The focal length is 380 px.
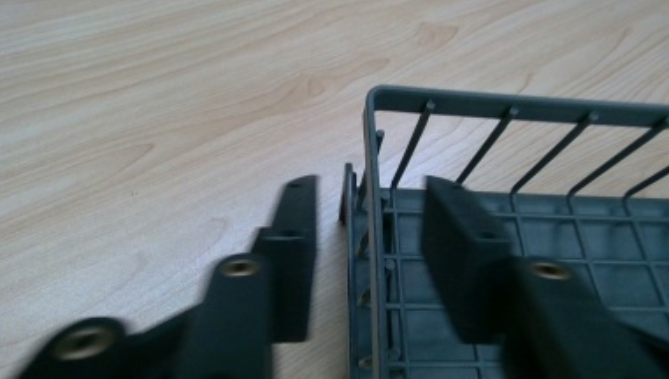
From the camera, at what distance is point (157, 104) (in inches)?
9.21

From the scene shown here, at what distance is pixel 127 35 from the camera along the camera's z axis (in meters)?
0.258

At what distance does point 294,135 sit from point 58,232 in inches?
5.27

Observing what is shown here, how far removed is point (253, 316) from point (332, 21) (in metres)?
0.264

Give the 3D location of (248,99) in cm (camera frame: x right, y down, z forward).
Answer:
(-5.5, -5.8, 24.2)

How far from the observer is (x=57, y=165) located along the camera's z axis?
0.688ft

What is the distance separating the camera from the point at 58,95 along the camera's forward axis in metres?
0.231

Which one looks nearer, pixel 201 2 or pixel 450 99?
pixel 450 99

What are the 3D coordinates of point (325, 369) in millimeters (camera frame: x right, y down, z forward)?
(-4, 82, 174)

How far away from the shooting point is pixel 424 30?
28.5cm

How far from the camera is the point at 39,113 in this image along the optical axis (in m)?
0.224

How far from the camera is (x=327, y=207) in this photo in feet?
0.693

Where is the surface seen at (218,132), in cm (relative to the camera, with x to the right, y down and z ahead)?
(-7.0, -3.4, 22.8)

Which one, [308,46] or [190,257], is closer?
[190,257]

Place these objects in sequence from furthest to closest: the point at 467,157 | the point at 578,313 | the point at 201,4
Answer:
the point at 201,4 → the point at 467,157 → the point at 578,313

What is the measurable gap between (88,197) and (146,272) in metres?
0.056

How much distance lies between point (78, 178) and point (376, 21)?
8.81 inches

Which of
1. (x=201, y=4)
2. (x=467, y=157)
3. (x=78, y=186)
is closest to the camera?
(x=78, y=186)

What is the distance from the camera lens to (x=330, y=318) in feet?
0.605

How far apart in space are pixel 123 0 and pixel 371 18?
7.14 inches

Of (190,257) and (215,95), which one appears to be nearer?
(190,257)

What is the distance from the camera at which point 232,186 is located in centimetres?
21.3

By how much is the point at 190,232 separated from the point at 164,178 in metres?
0.038
